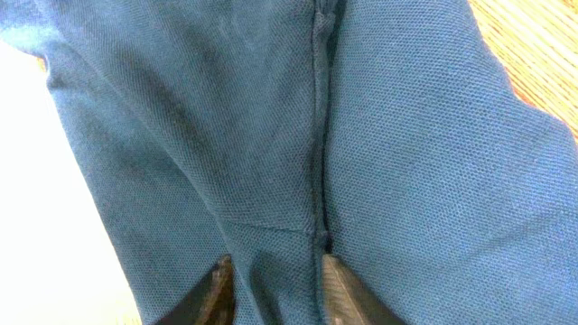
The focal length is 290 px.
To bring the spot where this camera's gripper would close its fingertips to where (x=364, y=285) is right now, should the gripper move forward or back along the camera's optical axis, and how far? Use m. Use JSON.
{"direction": "back", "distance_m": 0.024}

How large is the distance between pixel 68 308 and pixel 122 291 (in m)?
0.03

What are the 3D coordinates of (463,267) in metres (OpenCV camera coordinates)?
(0.060, 0.036, 0.098)

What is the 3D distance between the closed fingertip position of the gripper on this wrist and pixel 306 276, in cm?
1.8

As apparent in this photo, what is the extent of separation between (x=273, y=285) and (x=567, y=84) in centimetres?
14.0

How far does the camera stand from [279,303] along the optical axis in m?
0.11

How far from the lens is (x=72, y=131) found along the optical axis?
154 mm

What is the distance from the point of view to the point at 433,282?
0.10 m

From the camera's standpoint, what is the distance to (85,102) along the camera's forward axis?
0.16 metres

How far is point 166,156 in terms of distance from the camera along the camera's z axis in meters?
0.14

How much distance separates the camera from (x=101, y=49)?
0.477 ft

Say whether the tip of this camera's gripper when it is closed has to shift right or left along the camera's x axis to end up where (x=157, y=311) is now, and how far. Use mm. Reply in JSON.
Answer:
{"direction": "left", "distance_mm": 56}

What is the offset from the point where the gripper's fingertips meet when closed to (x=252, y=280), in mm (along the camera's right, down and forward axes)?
(-13, 12, 20)

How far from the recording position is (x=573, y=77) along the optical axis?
0.376 ft

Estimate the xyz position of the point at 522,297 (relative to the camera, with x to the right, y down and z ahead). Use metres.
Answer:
(0.076, 0.044, 0.094)

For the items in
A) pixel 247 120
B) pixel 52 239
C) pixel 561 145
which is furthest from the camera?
pixel 52 239

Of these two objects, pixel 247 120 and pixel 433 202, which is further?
pixel 247 120

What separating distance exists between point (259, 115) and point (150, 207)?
0.222 ft

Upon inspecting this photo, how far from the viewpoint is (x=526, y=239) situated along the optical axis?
9.4 centimetres

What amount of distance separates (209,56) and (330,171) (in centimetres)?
7.9

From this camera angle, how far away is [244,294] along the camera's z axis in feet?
0.39

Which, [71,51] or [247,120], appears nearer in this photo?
[247,120]

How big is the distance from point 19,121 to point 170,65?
0.380 ft

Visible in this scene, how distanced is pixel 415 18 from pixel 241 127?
0.253 ft

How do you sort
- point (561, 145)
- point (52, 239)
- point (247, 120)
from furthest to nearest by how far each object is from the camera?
point (52, 239)
point (247, 120)
point (561, 145)

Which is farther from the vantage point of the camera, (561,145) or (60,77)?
(60,77)

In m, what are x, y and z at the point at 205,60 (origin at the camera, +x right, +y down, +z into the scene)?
(-0.038, -0.048, 0.137)
